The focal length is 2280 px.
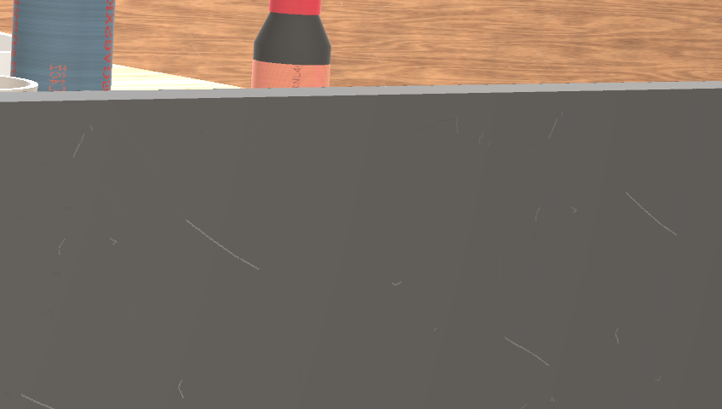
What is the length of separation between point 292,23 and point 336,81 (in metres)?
2.926

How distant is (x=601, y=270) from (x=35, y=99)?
0.722ft

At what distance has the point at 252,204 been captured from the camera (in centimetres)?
62.6

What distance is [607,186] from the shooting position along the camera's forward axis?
0.720m

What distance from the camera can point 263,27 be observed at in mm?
1305

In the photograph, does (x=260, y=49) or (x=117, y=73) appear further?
(x=117, y=73)

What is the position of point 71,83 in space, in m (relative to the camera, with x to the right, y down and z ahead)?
(-0.150, -0.063, 1.182)

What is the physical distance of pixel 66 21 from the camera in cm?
117.6

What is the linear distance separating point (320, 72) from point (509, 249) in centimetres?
61.6

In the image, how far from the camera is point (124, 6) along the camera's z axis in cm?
404.7

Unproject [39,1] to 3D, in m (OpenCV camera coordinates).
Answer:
(-0.166, -0.105, 1.176)

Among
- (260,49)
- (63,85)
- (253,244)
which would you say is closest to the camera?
(253,244)

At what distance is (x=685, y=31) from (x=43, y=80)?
11.151 ft

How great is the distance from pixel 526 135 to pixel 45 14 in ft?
1.751

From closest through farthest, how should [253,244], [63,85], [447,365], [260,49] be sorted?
[253,244], [447,365], [63,85], [260,49]

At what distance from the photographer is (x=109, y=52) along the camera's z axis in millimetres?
1197

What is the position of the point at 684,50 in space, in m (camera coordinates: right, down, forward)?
(0.634, -0.302, 4.477)

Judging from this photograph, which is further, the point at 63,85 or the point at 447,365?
the point at 63,85

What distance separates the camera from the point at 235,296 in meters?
0.627

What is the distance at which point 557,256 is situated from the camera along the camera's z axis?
709 millimetres

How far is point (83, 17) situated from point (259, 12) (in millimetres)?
2974

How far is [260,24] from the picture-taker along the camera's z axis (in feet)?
13.600

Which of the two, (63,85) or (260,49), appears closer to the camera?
(63,85)
